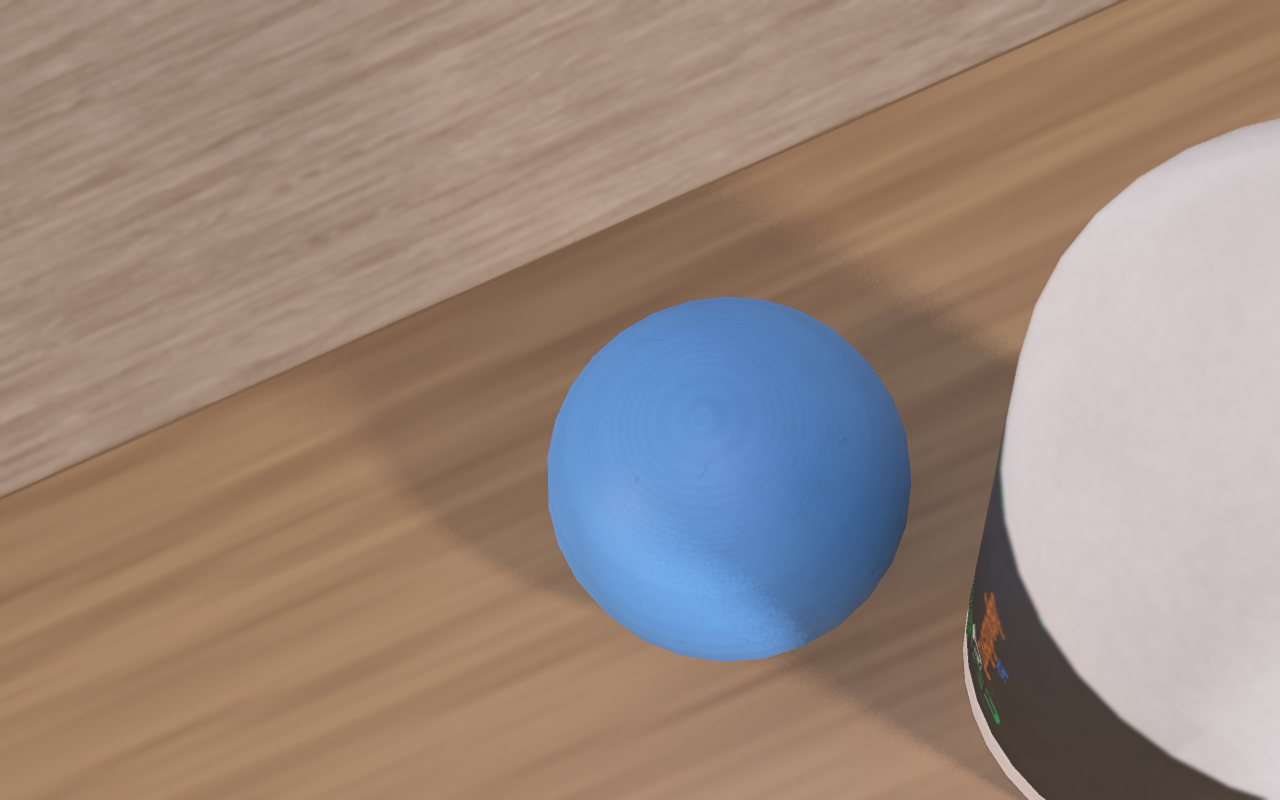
### At what distance from the camera does the ball at pixel [729, 479] appear, in inches?
Roughly 7.4 inches.

### Say how far the surface at [645, 372] is from the ball at pixel [729, 479]. [inches]
Roughly 0.8 inches.

### Depth ordering question: the surface at [645, 372] in front of the surface at [397, 267] relative to the camera? Reply YES or NO.
YES.

### what is distance between the surface at [364, 627] and the surface at [665, 104]
[inches]
Roughly 45.4 inches.

### How far off is the surface at [740, 568] from whoever took this picture, in inches?
Roughly 7.5 inches.

